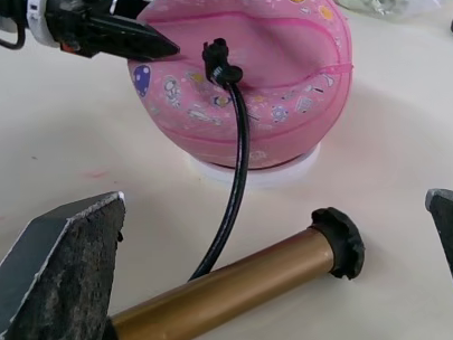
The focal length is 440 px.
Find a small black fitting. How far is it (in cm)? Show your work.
Pixel: (342, 236)
Edge pixels: (325, 209), (355, 276)
Apparent size = sqrt((355 - 325)^2 + (276 - 209)^2) = 73 px
Real size: about 4.3 cm
Depth = focal length * real size / apparent size = 440 * 4.3 / 73 = 25.9 cm
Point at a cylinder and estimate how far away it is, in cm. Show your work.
Pixel: (191, 309)
Edge pixels: (212, 273), (234, 317)
Apparent size = sqrt((234 - 212)^2 + (317 - 273)^2) = 49 px
Real size: about 2.7 cm
Depth = focal length * real size / apparent size = 440 * 2.7 / 49 = 24.2 cm
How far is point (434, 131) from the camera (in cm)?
39.0
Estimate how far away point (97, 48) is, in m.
0.339
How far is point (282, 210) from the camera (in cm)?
32.7
